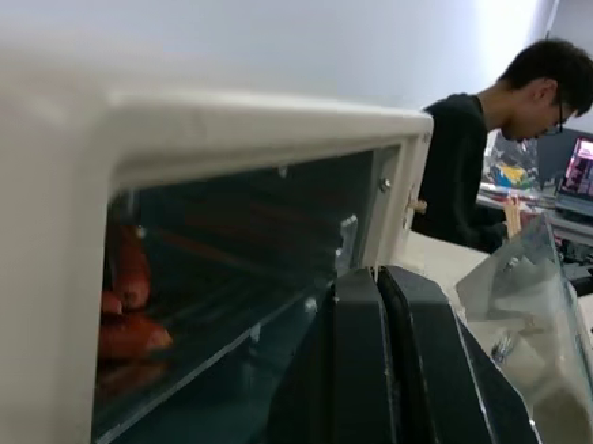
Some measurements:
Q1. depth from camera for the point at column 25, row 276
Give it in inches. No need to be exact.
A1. The camera is 4 inches from the point at column 25, row 276.

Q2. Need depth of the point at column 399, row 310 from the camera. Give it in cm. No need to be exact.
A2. Close to 7 centimetres.

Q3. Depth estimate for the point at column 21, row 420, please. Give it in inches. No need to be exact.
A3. The camera is 4 inches from the point at column 21, row 420.

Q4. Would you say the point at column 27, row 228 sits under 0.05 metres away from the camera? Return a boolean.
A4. false

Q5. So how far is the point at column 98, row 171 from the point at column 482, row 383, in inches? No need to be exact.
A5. They're about 3 inches apart.

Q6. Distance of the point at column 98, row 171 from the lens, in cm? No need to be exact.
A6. Estimated at 10 centimetres.

